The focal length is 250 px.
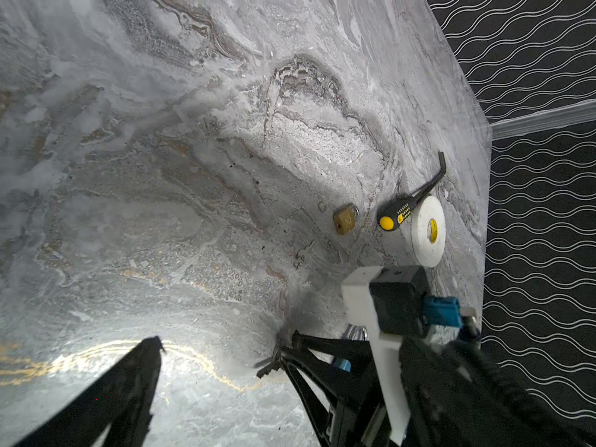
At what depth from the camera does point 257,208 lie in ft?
0.759

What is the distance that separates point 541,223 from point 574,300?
0.179 meters

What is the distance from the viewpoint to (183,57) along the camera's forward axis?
7.25 inches

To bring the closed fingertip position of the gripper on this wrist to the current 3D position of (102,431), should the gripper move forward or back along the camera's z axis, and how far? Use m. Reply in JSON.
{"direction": "back", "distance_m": 0.032}

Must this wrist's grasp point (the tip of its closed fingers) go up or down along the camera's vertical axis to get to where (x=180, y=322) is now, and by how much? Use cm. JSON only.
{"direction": "down", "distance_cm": 2.4}

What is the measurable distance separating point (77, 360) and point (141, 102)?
16.1 cm

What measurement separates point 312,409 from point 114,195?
212 mm

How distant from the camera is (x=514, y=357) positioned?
0.658 m

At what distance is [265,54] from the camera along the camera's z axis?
0.234 meters

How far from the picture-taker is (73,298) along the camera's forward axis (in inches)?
5.73

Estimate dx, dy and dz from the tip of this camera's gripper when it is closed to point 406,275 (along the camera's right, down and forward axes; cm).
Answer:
(6.9, -1.8, 5.4)

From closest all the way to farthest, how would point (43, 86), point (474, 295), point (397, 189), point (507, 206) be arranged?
1. point (43, 86)
2. point (397, 189)
3. point (474, 295)
4. point (507, 206)

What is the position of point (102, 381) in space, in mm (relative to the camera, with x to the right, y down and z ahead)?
(-58, 44, 73)

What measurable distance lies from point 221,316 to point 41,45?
0.204 m

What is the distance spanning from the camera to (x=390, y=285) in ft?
0.488

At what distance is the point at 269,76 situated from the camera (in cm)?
23.8

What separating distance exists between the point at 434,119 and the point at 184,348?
54.7 centimetres

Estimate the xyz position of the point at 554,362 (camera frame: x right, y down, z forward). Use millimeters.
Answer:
(565, 285, 610)

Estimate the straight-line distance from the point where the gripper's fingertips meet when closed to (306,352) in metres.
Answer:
0.146

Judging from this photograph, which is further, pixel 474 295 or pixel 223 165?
pixel 474 295

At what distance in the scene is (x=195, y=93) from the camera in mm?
191

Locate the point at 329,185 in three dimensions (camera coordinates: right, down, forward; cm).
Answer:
(3.7, -4.4, 29.8)

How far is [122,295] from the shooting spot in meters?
0.163

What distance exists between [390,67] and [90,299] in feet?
1.500

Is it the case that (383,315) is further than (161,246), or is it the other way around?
(161,246)

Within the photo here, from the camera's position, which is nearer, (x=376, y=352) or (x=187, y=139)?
(x=376, y=352)

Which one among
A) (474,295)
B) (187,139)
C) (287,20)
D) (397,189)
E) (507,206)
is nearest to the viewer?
(187,139)
